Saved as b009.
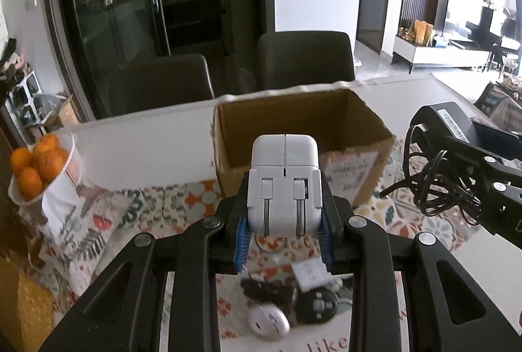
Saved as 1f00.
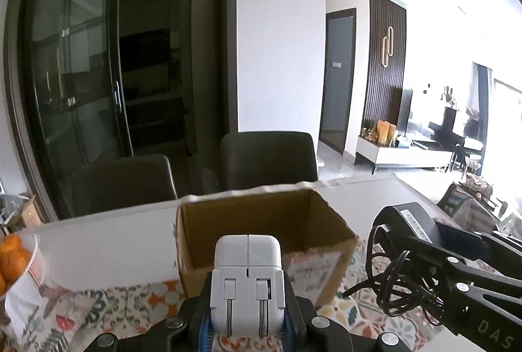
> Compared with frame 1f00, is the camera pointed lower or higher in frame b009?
Lower
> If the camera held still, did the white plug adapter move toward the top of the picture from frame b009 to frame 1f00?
No
